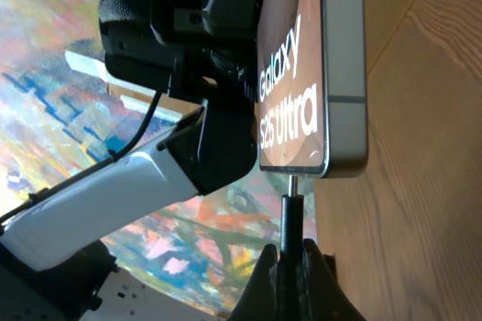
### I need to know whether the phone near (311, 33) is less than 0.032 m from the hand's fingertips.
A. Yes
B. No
B. No

